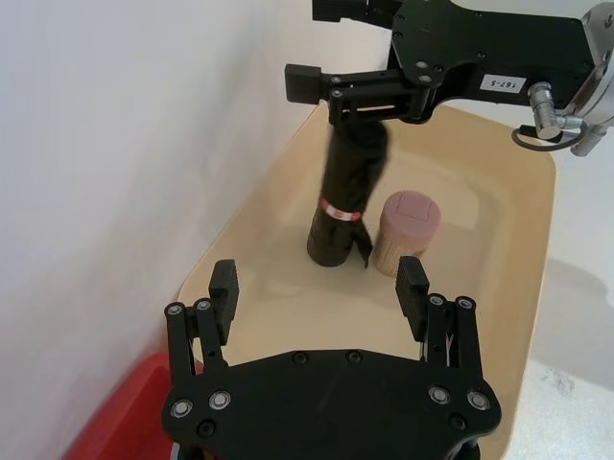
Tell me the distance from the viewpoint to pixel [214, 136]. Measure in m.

0.289

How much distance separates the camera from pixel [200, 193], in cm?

29.5

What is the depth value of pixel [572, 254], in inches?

16.3

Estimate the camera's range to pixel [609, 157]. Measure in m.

0.514

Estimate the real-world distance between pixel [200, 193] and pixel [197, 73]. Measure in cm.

9.0

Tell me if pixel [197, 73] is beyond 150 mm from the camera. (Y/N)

Y

